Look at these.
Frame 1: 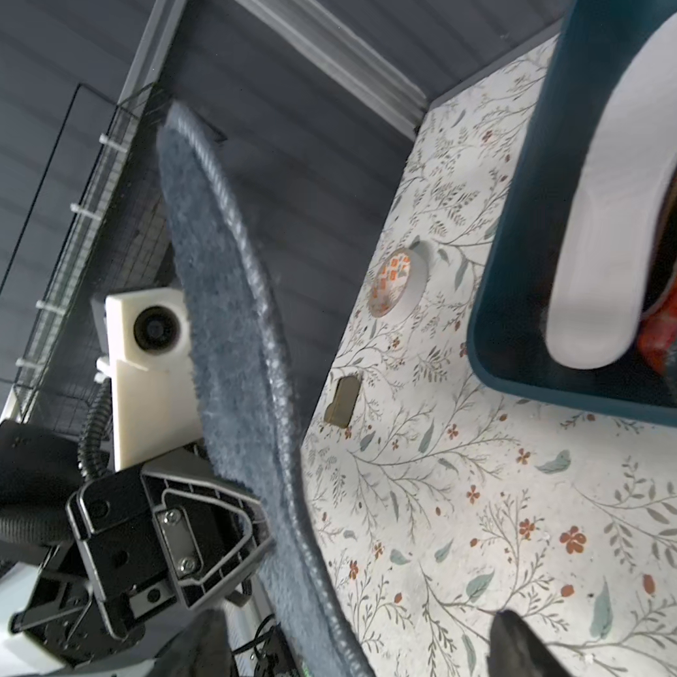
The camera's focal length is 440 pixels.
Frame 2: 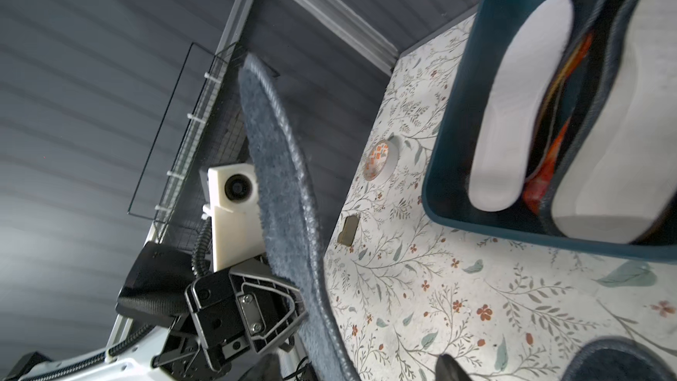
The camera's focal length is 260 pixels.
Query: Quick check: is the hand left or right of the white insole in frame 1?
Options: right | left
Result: left
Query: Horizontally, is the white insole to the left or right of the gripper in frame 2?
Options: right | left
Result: right
